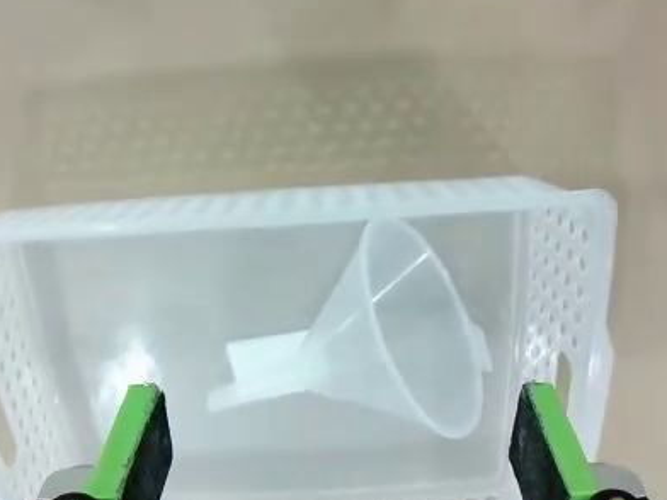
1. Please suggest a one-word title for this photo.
Kitchenware
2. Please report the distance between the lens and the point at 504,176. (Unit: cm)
28.7
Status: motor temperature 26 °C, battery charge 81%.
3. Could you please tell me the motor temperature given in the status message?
The motor temperature is 26 °C.
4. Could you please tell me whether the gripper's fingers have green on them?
Yes, they do.
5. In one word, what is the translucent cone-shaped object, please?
Funnel
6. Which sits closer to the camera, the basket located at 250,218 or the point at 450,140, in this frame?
basket located at 250,218
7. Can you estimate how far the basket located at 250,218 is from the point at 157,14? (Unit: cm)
11.5
